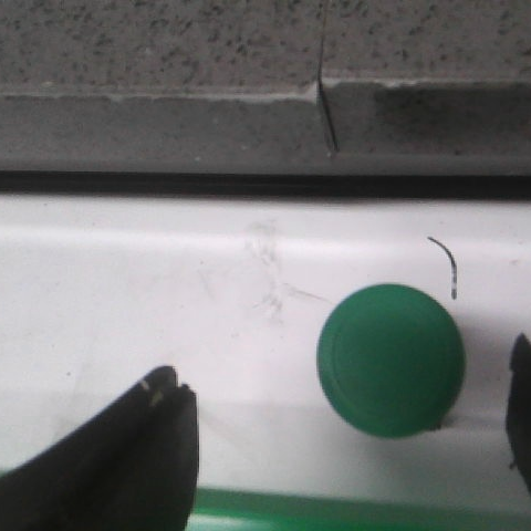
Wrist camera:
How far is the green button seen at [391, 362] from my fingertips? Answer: Measured at the fingertips, my distance to the green button seen at [391, 362] is 25 millimetres.
